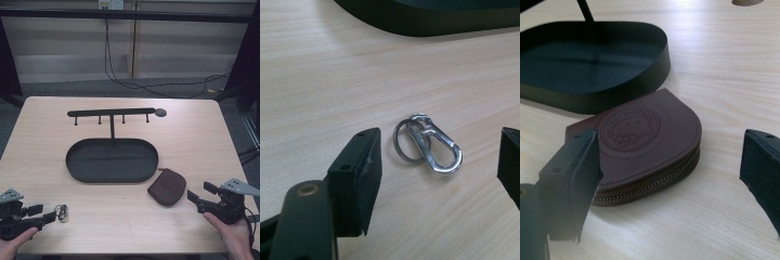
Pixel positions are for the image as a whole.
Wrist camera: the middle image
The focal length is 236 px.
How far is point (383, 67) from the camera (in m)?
0.184
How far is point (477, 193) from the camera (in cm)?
16.3
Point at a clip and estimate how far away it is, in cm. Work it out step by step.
Pixel: (430, 143)
Opposite edges: (400, 123), (450, 172)
Size in the image = √((450 - 400)² + (172 - 123)²) = 70 px
Real size ≈ 4.7 cm
Depth = focal length · real size / size in the image = 236 · 4.7 / 70 = 15.8 cm
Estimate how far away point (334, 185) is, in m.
0.070
